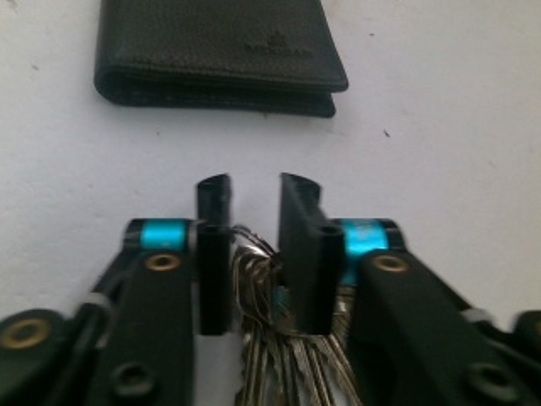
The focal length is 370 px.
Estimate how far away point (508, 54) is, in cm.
20.3
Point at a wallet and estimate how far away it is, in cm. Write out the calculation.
Position in the image: (212, 54)
Edge pixels: (97, 58), (338, 58)
Size in the image = 338 - 97 = 241 px
Actual size ≈ 9.2 cm
Depth = focal length × actual size / size in the image = 370 × 9.2 / 241 = 14.1 cm
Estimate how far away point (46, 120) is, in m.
0.128
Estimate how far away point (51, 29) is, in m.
0.148
